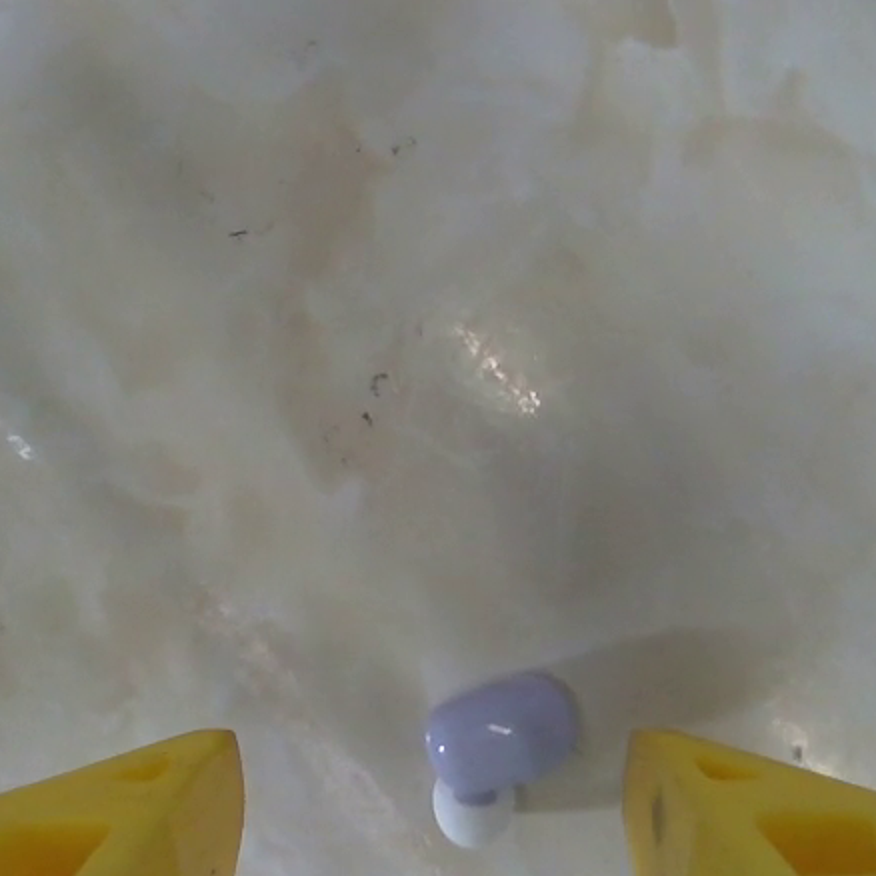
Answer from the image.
Only counting the approach direction, the loose lavender earbud at (501, 729) is forward of the fingertip plane by 23 millimeters.
The TCP must translate sideways to align with the loose lavender earbud at (501, 729), by 10 millimeters to the right.
